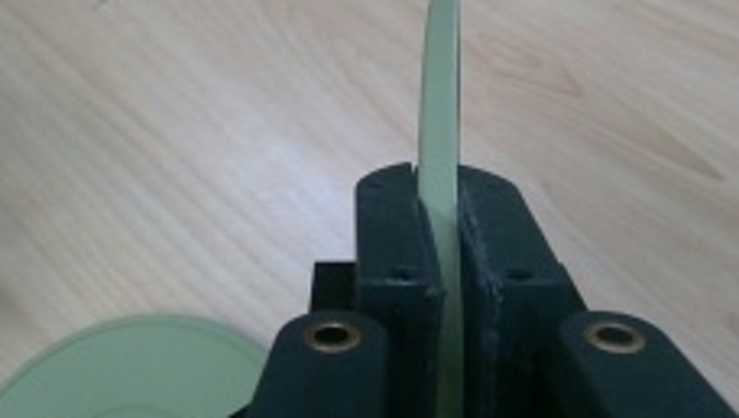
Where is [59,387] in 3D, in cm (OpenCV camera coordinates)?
(-12.4, 7.1, 28.5)

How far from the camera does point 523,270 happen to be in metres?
0.08

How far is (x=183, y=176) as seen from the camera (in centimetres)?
33.9

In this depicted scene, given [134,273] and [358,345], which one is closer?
[358,345]

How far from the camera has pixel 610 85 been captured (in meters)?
0.33

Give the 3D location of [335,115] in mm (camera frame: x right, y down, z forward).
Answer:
(-17, -46, 344)

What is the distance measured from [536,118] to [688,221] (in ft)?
0.26

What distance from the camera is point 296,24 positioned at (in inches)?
14.74

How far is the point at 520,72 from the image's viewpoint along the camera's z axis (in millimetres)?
341

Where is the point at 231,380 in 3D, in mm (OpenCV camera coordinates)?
(-53, 66, 276)

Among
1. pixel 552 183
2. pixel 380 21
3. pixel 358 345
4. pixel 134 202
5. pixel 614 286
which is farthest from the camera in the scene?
pixel 380 21

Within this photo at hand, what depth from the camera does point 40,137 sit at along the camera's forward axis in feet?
1.19

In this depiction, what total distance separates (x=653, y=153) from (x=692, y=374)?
0.27 meters

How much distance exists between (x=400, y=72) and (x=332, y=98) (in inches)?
1.44

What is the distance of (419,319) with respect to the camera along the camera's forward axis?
0.256ft

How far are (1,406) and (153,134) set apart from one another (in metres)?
0.14

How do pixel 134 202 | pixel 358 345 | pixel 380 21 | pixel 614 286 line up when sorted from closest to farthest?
1. pixel 358 345
2. pixel 614 286
3. pixel 134 202
4. pixel 380 21

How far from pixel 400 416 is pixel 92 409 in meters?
0.23

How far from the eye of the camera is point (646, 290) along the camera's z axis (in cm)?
28.5

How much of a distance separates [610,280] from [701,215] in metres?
0.05

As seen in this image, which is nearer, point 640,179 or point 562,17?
point 640,179

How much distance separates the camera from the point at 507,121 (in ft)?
1.08

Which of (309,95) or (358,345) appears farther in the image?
(309,95)
